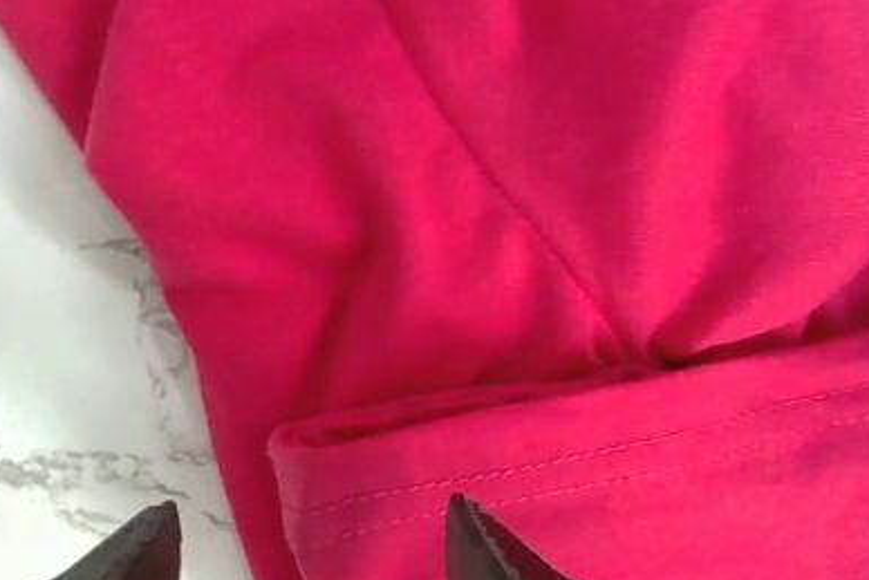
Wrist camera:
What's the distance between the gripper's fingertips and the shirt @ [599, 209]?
Roughly 84 mm.
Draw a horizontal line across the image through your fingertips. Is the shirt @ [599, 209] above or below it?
Above.
